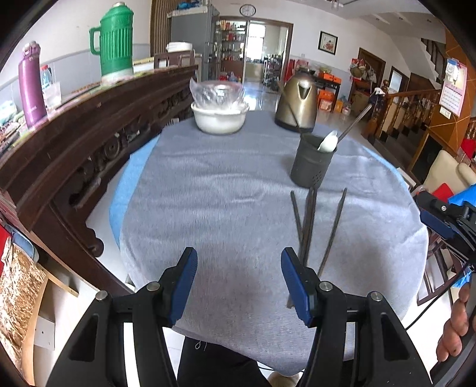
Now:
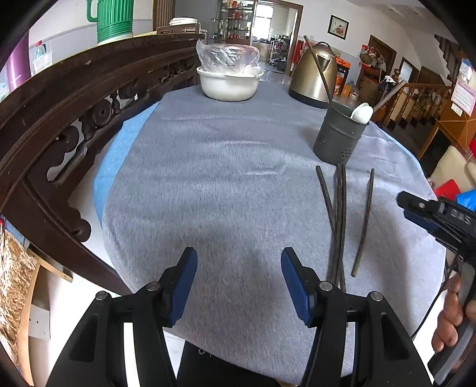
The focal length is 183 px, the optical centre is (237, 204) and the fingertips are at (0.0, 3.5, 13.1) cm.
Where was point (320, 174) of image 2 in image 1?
[293, 198]
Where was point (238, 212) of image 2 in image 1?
[224, 232]
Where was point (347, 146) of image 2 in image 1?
[317, 171]
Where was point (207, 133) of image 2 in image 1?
[201, 167]
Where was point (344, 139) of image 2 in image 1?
[313, 166]
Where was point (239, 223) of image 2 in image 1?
[224, 240]
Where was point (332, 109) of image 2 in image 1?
[303, 141]
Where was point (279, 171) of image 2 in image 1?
[258, 198]
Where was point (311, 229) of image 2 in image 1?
[282, 243]
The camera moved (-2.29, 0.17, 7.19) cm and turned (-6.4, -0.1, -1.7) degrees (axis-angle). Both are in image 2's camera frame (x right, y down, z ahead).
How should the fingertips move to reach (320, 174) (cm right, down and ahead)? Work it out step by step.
In image 1: (293, 198)
Lens distortion: too large to triangulate
Depth: about 27.2 cm
Right of the camera: about 13.4 cm
Down from the camera: about -4.7 cm
Offset = (right, down, depth) - fingertips = (13.4, -4.7, 27.2) - (0.0, 3.5, 13.1) = (13.4, -8.2, 14.1) cm
Between the fingers? no
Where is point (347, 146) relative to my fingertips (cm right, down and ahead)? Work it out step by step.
In image 1: (317, 171)
Lens distortion: too large to triangulate
Depth: about 25.9 cm
Right of the camera: about 18.7 cm
Down from the camera: about -9.9 cm
Offset = (right, down, depth) - fingertips = (18.7, -9.9, 25.9) - (0.0, 3.5, 13.1) = (18.7, -13.4, 12.8) cm
Between the fingers? no
